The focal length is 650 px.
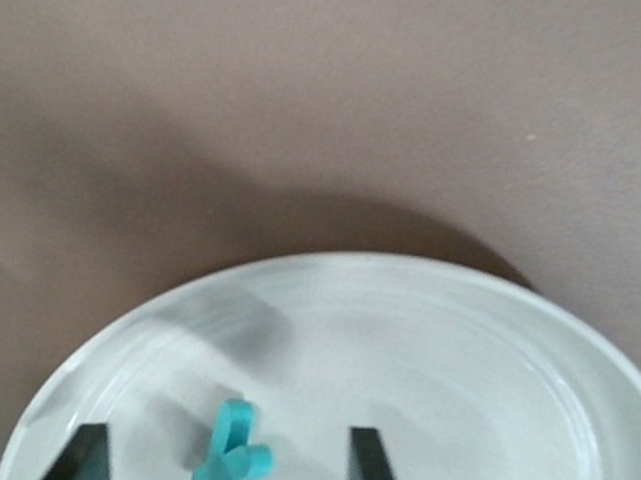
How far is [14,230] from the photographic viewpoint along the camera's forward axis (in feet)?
0.559

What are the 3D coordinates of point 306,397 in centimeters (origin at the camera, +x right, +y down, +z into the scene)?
(-0.4, 4.6, 18.8)

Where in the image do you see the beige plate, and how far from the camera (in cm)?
(572, 356), 17.4 cm

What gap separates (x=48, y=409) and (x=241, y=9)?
0.114m

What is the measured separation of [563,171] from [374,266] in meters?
0.059

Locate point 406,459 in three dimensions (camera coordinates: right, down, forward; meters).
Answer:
(0.025, 0.066, 0.198)

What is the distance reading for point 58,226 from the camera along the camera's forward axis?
0.560 feet

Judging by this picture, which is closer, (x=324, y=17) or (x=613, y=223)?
(x=324, y=17)

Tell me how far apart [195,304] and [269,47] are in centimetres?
6.7

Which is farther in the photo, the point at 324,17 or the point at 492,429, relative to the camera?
the point at 492,429

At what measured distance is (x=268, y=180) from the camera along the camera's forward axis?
169 millimetres

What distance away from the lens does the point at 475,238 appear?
17.8cm

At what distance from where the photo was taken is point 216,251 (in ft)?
0.576

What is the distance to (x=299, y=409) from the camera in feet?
0.621

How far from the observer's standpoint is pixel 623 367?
0.167 metres

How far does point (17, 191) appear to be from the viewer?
0.167 m

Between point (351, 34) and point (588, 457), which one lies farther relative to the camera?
point (588, 457)

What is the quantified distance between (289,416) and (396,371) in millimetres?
34
